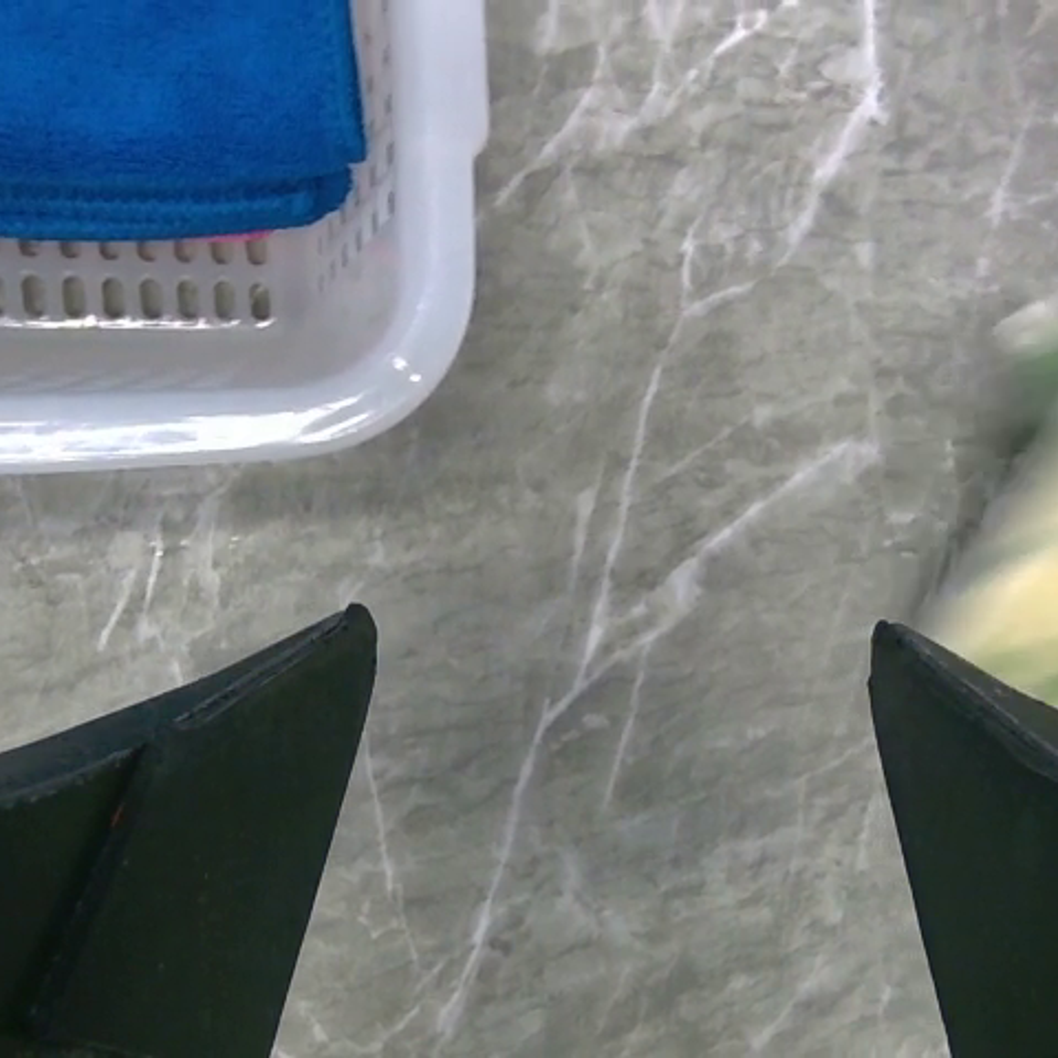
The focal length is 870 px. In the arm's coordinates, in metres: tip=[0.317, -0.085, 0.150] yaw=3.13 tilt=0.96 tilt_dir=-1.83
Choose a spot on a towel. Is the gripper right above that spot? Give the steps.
Towel: at (111, 120)
Going straight down, the gripper lands at: (495, 601)
Gap right in the picture ≈ -0.091 m
Gap up in the picture ≈ 0.099 m
Picture right, in the arm's axes = (cos(yaw), sin(yaw)) = (cos(3.13), sin(3.13)) = (-1.000, 0.012)
Picture up, in the arm's axes = (-sin(yaw), cos(yaw)) = (-0.012, -1.000)
Move = gap right × picture right + gap up × picture up = -0.091 × (-1.000, 0.012) + 0.099 × (-0.012, -1.000) = (0.090, -0.100) m
Goal = tip + move = (0.317, -0.085) + (0.090, -0.100) = (0.407, -0.185) m
Distance to move = √(0.090² + (-0.100)²) = 0.135 m
Lined up (within 0.02 m)? 0.135 ≥ 0.02, so no
